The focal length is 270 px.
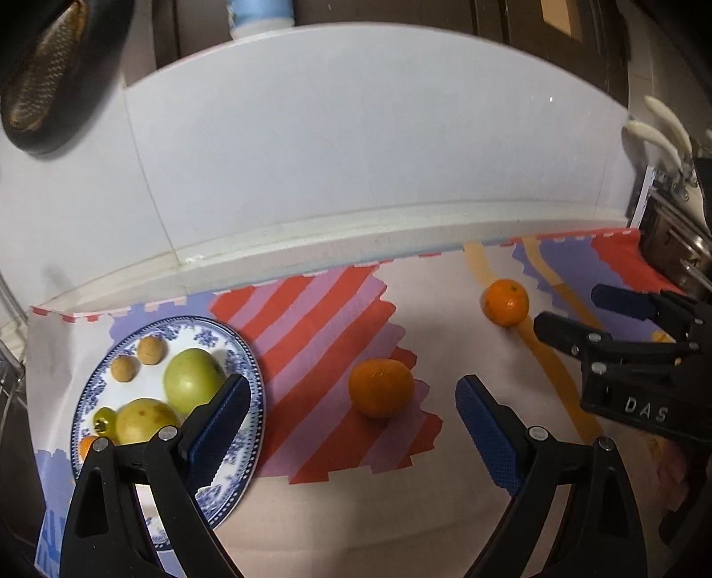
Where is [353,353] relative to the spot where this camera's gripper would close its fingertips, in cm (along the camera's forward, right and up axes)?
(7.6, 0.0, -0.4)

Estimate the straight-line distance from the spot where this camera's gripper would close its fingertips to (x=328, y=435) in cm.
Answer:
6.0

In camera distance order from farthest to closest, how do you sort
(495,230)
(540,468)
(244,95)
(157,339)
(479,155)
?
1. (495,230)
2. (479,155)
3. (157,339)
4. (244,95)
5. (540,468)

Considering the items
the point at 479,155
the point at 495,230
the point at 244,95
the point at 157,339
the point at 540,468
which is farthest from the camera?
the point at 495,230

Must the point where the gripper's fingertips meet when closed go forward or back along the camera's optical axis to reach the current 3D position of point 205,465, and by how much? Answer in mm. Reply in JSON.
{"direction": "back", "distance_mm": 65}

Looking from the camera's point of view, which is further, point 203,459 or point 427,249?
point 427,249

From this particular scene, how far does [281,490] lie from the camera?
5.20 inches

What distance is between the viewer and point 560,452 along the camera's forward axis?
2.10 inches

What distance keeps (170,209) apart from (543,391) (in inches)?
14.19

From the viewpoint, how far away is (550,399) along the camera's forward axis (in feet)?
0.507

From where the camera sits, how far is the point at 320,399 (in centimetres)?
17.9

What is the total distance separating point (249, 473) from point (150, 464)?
0.318 feet

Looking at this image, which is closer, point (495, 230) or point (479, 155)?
point (479, 155)

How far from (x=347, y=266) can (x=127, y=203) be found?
245 millimetres

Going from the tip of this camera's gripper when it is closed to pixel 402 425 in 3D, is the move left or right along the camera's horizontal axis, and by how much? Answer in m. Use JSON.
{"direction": "right", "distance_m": 0.032}

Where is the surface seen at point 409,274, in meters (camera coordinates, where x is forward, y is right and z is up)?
(0.262, 0.055, 0.028)

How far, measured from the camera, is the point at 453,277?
0.843ft

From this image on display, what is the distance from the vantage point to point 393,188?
0.801 feet

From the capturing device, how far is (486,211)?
27.0 centimetres

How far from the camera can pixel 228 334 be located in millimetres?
214

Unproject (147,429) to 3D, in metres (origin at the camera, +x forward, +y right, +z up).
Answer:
(0.118, -0.124, -0.077)

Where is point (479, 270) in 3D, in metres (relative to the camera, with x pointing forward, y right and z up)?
(0.262, 0.131, 0.033)

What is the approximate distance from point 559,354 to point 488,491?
0.132 m

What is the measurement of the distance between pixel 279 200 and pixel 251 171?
3.9 cm

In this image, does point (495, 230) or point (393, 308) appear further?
point (495, 230)

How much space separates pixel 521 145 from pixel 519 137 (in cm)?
1.0

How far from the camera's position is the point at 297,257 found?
0.260 meters
